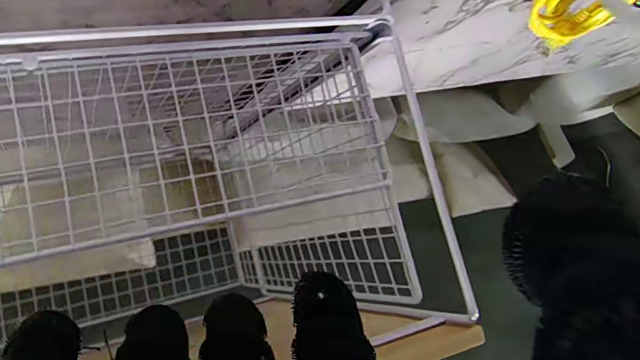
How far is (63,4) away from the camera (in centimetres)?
18.8

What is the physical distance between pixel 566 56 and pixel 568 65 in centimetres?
7.5

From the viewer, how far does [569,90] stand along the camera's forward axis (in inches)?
52.78

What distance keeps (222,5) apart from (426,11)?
151 mm

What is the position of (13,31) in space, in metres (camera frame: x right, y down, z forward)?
(-0.137, -0.066, 0.193)

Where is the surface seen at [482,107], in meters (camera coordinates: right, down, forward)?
(0.345, -0.160, 1.128)

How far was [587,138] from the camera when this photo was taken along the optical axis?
1.36 metres

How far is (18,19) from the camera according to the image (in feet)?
0.61

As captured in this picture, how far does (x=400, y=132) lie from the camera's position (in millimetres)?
968

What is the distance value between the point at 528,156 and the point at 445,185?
0.30 meters

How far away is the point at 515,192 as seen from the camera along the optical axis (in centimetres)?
108.9

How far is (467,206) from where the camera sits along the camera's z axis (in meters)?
0.99

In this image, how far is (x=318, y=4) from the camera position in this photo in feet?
0.87

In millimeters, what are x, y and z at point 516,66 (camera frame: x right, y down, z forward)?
(213, -128, 578)

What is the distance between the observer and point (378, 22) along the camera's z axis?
247 millimetres

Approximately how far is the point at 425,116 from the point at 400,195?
0.19 meters
